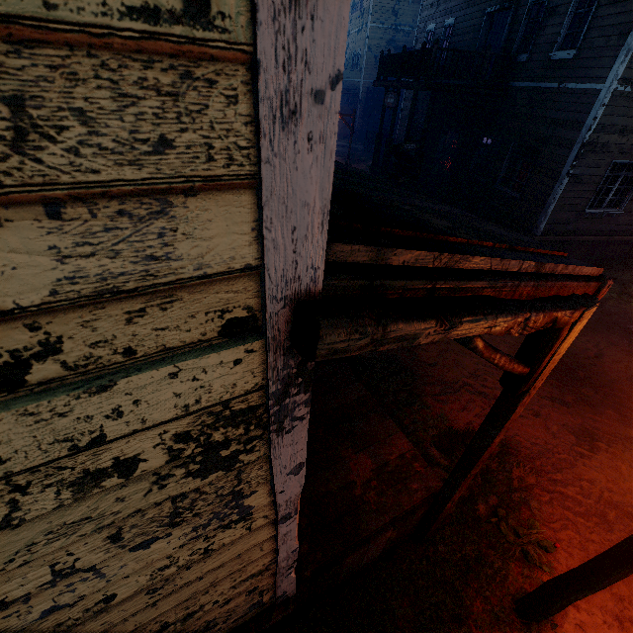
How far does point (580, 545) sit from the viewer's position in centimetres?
414

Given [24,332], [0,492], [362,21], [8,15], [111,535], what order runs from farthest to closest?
[362,21], [111,535], [0,492], [24,332], [8,15]

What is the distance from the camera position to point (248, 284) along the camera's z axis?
2.73ft

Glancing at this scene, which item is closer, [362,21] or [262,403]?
[262,403]

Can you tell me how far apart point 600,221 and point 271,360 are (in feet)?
45.8

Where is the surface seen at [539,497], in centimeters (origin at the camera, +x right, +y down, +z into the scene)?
(324, 262, 460)

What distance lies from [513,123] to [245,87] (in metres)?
14.3

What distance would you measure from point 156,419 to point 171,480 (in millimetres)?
348

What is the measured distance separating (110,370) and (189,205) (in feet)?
1.49

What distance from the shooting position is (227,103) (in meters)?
0.59

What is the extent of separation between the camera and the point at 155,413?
900 millimetres

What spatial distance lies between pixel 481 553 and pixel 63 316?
5083 mm

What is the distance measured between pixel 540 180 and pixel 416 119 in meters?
10.6

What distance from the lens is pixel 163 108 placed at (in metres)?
0.54

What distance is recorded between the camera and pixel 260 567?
203 cm

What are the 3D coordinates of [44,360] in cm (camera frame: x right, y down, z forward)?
(-59, 10, 69)

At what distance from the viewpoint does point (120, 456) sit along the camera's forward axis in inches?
37.0

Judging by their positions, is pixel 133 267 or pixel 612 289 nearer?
pixel 133 267

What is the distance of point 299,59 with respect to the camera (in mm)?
579

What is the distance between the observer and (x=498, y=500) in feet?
13.5

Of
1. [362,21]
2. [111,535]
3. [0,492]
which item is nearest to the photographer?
[0,492]

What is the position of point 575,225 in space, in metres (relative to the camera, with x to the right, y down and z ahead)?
(8.57, -3.03, 10.49)

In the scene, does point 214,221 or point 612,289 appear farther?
point 612,289
